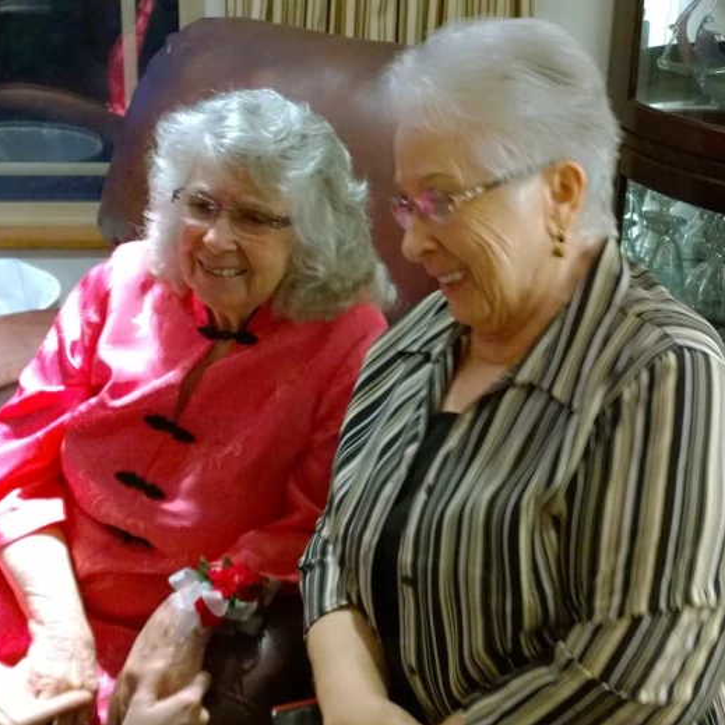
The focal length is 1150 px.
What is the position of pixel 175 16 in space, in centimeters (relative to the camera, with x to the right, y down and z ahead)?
(-44, -81, 270)

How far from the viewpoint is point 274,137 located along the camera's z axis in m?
1.52

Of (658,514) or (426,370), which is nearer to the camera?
(658,514)

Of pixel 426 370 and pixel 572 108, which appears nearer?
pixel 572 108

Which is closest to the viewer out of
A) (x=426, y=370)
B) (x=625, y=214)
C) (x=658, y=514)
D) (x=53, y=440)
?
(x=658, y=514)

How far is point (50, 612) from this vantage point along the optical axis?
5.08 feet

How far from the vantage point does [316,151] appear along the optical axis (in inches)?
61.5

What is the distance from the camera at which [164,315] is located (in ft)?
5.49

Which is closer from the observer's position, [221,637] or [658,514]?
[658,514]

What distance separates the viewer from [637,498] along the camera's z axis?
3.58ft

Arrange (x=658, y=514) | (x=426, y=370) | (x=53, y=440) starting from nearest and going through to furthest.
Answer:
(x=658, y=514) → (x=426, y=370) → (x=53, y=440)

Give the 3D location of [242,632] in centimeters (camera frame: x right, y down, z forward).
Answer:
(-15, 34, 144)

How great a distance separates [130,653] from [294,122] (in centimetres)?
73

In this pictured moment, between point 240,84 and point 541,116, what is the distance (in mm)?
856

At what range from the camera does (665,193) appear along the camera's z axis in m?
2.09

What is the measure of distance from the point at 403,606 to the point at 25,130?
2016 millimetres

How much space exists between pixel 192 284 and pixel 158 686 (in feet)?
1.78

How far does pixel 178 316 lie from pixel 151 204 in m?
0.18

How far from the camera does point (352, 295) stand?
1595 millimetres

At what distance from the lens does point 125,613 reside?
5.27 feet

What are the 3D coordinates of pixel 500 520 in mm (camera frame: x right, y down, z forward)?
(140, 160, 1172)

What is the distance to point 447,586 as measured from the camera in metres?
1.22

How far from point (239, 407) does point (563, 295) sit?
0.52m
